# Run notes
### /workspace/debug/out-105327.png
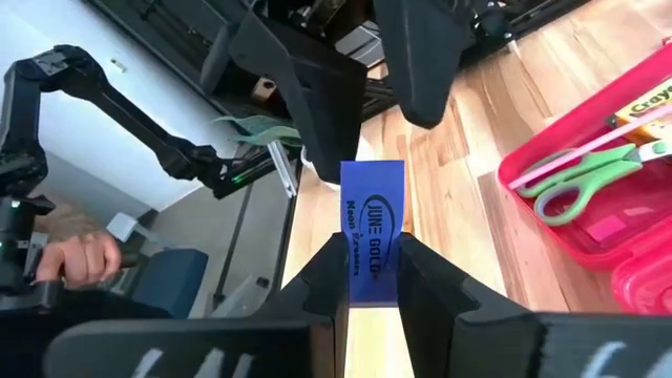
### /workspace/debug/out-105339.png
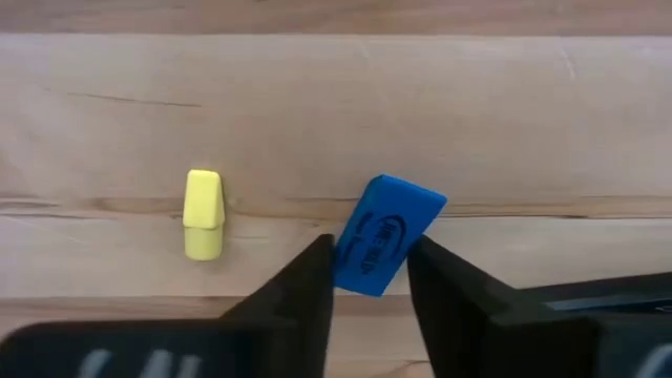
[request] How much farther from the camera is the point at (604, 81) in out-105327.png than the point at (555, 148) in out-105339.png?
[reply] 289 mm
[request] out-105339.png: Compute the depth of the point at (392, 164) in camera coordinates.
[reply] Approx. 90 mm
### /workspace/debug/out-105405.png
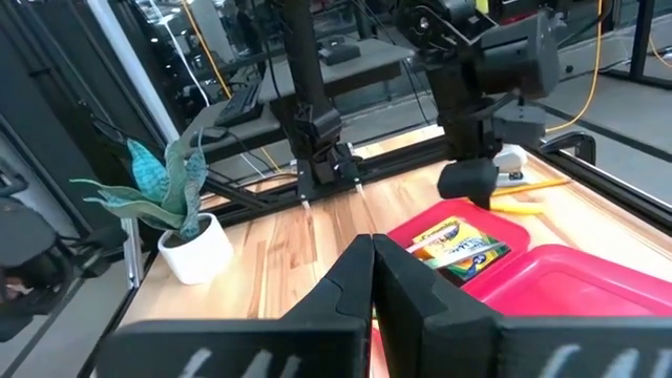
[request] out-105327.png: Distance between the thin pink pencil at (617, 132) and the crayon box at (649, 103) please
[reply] Approx. 40 mm
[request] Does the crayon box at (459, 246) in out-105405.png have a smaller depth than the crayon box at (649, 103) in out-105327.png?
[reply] No
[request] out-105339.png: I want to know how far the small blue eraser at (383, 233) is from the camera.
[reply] Approx. 95 mm
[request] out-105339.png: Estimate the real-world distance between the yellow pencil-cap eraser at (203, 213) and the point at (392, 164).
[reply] Approx. 55 mm
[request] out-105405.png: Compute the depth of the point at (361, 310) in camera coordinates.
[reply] Approx. 61 mm
